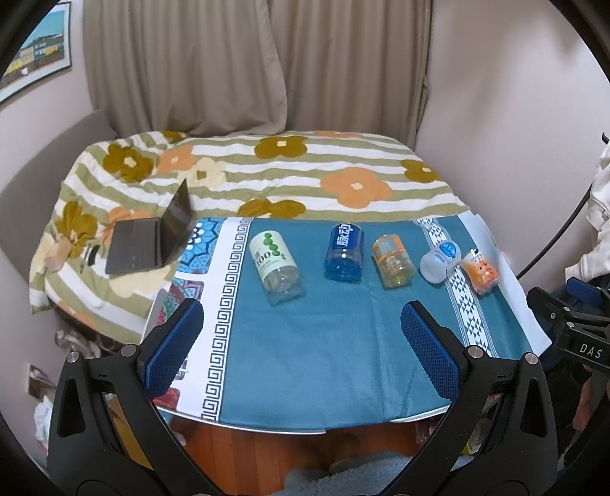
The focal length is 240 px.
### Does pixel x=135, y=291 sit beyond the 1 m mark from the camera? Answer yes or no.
No

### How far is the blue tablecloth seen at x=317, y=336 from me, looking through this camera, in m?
Looks like 0.33 m.

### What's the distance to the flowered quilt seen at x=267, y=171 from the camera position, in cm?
Somewhere near 99 cm.

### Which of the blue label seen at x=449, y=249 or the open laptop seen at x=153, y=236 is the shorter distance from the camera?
Should be the blue label.

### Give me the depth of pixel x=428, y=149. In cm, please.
Its depth is about 127 cm.

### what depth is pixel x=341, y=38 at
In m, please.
The camera is 0.99 m from pixel x=341, y=38.

